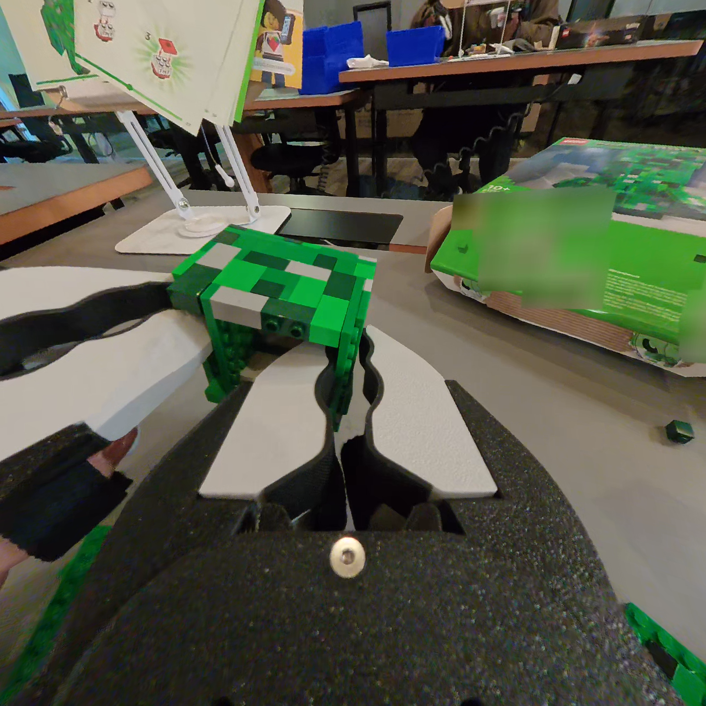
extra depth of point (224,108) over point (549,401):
0.07 metres
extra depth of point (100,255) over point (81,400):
0.34 metres
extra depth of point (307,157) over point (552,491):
1.94 metres
